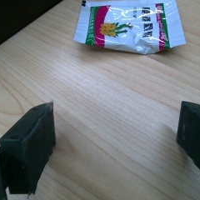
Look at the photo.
What's the camera depth reading for the white sachet at pixel <129, 26> (millimetres)? 140mm
In this picture, how far from the camera is the point at <65, 24> (millimetres)? 154mm
How far from the camera would you say the point at <197, 48> is (millimetres)? 140mm
How much is the distance from the point at <93, 81> to the white sachet at pixel <129, 26> (millimetres)? 55mm
i need the depth for the point at <128, 166>
Use millimetres. 97mm
how far away is the point at <113, 40> from the camera in this shot
Use millimetres. 131mm
Depth to the point at <27, 58>, please. Use millimetres. 135mm
